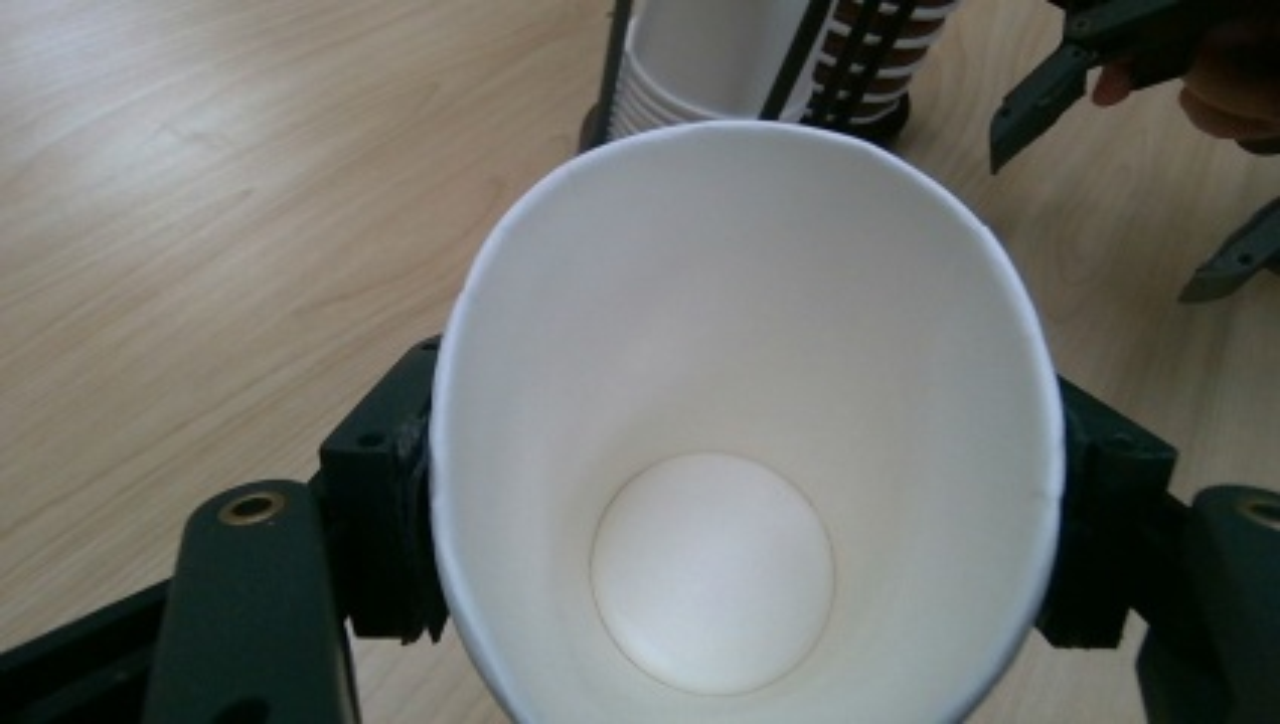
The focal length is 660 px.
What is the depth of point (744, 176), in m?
0.09
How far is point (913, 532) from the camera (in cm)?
8.7
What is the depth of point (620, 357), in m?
0.10
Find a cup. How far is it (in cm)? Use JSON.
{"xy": [747, 438], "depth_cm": 12.6}
